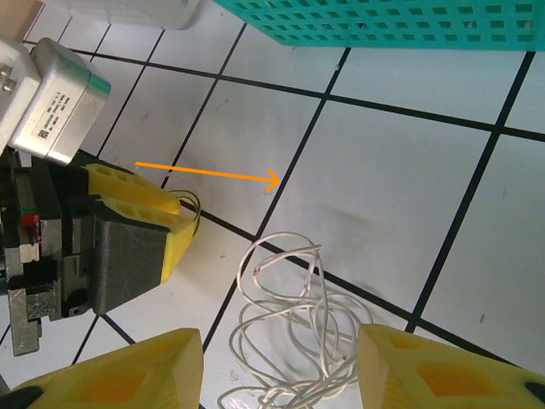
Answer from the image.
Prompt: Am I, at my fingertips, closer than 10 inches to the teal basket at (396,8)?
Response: yes

